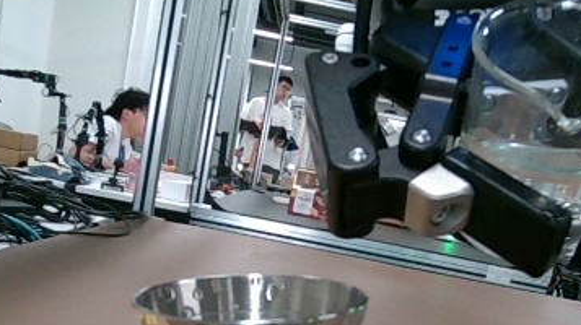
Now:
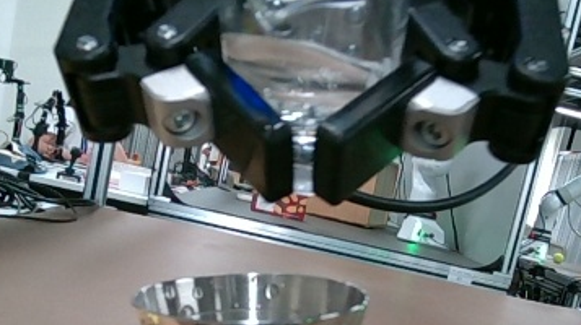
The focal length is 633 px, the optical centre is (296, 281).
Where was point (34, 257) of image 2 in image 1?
[102, 274]
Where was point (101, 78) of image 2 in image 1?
moved
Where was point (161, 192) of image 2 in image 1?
[203, 199]
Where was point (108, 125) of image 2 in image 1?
moved
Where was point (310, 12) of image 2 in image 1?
moved
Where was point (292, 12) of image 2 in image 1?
moved
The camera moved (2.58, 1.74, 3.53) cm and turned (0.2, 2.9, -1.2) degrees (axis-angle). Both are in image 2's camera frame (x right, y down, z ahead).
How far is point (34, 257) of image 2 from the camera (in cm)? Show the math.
Match in image 1: (102, 274)
Lens distortion: small
Without the rotation = (102, 274) rotated by (-0.2, -2.9, 1.2) degrees = (67, 272)
Disparity in x = 67 - 34 = 33 px
Pixels from centre = 67 - 296 = -229 px
Depth = (focal length * move right - pixels from centre * move ahead) / disparity = (633 * 2.58 - (-229) * 3.53) / 33 = (1633.14 - (-808.37)) / 33 = 2441.51 / 33 = 74.0 cm
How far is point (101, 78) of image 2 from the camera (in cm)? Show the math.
Match in image 1: it moved, so can't triangulate
Depth by eye ≈ 17.9 cm
